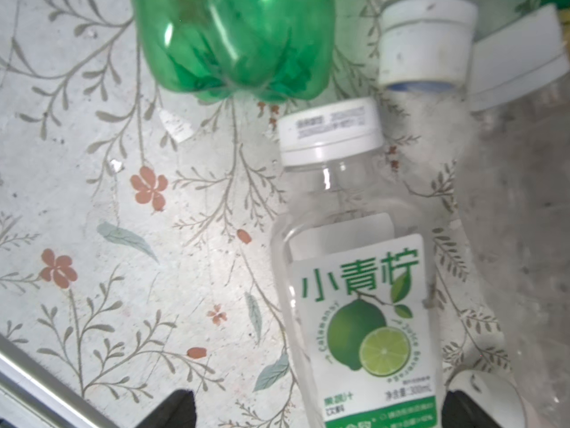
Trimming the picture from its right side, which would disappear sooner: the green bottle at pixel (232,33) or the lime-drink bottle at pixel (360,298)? the lime-drink bottle
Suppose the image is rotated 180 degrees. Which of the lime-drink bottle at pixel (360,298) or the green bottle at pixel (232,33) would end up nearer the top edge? the lime-drink bottle
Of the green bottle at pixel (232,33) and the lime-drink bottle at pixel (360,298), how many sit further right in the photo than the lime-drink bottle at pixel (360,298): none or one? none
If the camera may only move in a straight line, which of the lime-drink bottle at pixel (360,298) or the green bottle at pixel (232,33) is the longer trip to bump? the lime-drink bottle
